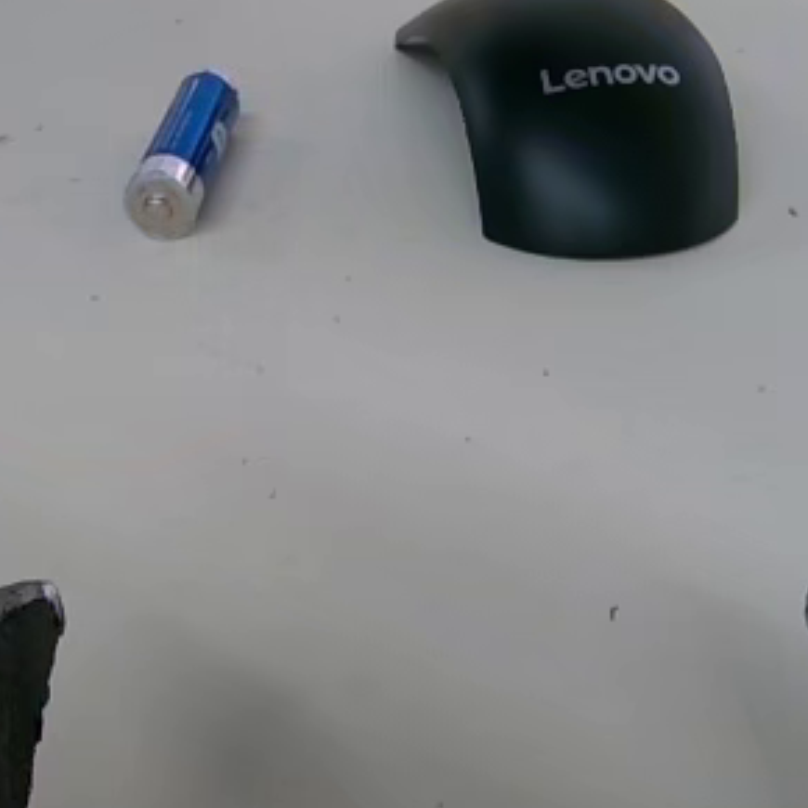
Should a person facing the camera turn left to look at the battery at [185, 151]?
no
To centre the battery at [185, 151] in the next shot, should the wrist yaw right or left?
left
